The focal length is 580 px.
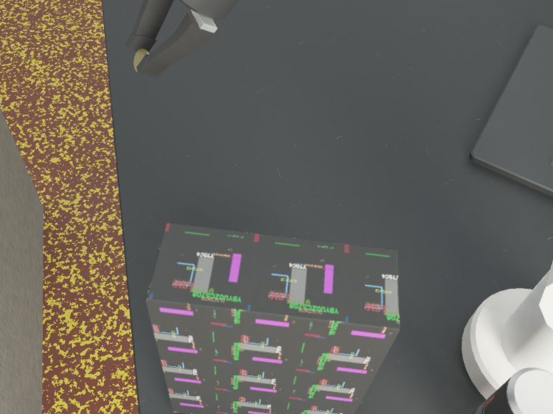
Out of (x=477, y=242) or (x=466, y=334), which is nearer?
(x=466, y=334)

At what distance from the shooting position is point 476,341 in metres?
0.572

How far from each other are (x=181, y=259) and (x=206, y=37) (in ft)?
0.766

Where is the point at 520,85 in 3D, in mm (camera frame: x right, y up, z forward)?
(358, 179, 848)

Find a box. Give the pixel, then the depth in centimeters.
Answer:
[270, 323], 37.4 centimeters

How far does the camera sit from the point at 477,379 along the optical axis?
56.8cm

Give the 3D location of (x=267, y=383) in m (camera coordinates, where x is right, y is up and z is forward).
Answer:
(-0.007, -0.141, 0.461)

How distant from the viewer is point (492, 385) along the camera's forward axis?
0.550 m

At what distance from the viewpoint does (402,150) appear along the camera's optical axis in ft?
2.526

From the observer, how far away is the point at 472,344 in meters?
0.573

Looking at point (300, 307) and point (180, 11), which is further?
point (180, 11)

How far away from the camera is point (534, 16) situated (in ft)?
3.207

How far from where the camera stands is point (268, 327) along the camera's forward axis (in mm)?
380

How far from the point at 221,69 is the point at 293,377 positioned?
528mm

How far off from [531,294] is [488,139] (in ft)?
1.013

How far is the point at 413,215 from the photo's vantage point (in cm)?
70.6

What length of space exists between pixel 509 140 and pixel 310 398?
0.482 metres

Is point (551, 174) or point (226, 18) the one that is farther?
point (226, 18)
